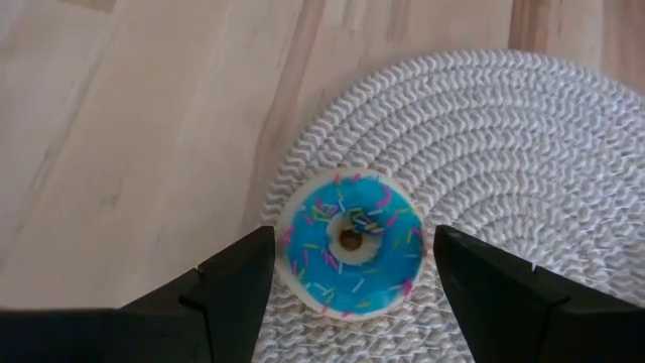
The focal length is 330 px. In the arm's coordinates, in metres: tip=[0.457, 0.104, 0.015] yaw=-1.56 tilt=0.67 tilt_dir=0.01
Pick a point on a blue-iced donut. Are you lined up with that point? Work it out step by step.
Blue-iced donut: at (348, 228)
Going straight down, the gripper lands at: (360, 238)
Gap right in the picture ≈ -0.004 m
Gap up in the picture ≈ 0.002 m
Picture right, in the arm's axes = (cos(yaw), sin(yaw)) = (cos(-1.56), sin(-1.56)) = (0.011, -1.000)
Picture up, in the arm's axes = (-sin(yaw), cos(yaw)) = (1.000, 0.011)
Move = gap right * picture right + gap up * picture up = -0.004 * (0.011, -1.000) + 0.002 * (1.000, 0.011) = (0.002, 0.004) m
New position = tip + move = (0.457, 0.104) + (0.002, 0.004) = (0.459, 0.108) m
Length of the move = sqrt(0.002^2 + 0.004^2) = 0.004 m
Lined up (within 0.02 m)? 0.004 < 0.02, so yes
